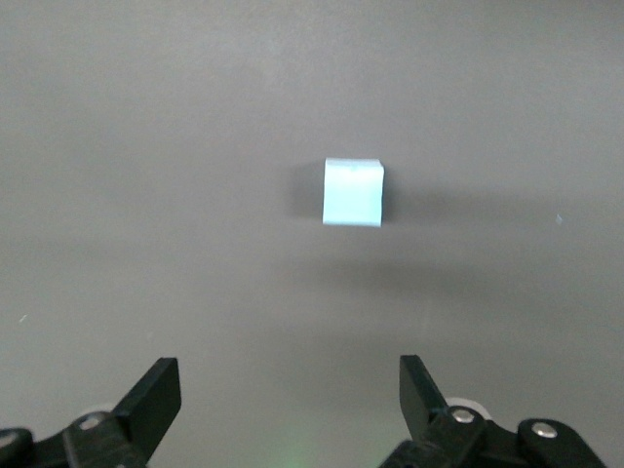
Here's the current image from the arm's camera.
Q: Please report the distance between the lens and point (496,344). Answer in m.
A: 0.499 m
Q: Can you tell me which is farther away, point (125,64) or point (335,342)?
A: point (335,342)
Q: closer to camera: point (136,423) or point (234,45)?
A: point (136,423)
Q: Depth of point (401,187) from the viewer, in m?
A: 0.439 m
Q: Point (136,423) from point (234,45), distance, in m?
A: 0.389 m
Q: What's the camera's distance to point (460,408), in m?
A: 0.109 m
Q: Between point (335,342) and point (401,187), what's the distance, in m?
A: 0.227 m
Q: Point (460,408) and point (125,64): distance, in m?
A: 0.464 m
